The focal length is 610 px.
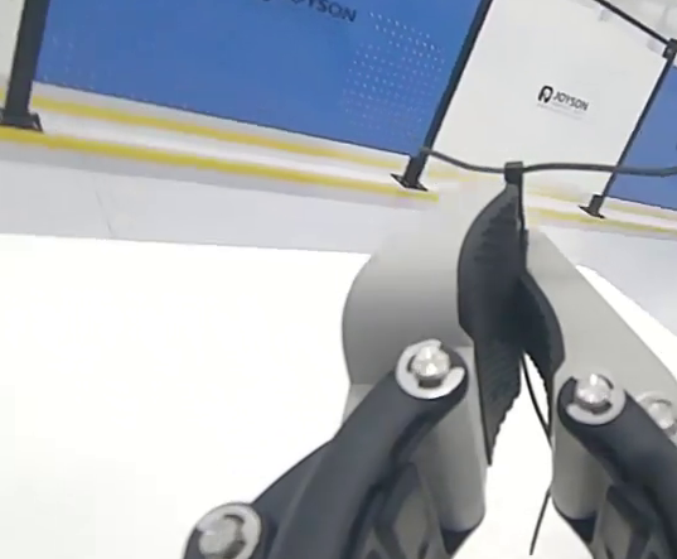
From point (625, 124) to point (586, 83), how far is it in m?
0.453

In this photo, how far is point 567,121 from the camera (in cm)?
292.0

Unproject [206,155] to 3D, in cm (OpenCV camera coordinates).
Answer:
(-45.3, -43.0, 225.6)

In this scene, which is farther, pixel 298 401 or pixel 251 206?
pixel 251 206

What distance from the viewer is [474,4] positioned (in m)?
2.326

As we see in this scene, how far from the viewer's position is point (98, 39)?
197.1 cm

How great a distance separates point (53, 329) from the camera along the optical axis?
0.412 m

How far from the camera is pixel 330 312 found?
0.519 metres

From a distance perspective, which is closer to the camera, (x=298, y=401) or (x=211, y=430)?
(x=211, y=430)

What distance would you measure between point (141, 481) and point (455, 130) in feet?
8.422

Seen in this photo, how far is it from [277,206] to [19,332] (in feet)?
6.026

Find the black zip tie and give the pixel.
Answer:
(513, 176)

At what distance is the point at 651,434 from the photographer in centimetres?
7.6

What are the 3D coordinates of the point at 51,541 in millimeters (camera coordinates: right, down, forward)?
(-118, 110, 295)

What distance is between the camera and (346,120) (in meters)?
2.446

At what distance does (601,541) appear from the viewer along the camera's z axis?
84 mm

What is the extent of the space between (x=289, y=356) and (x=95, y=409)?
0.127 m

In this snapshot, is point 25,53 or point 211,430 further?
point 25,53
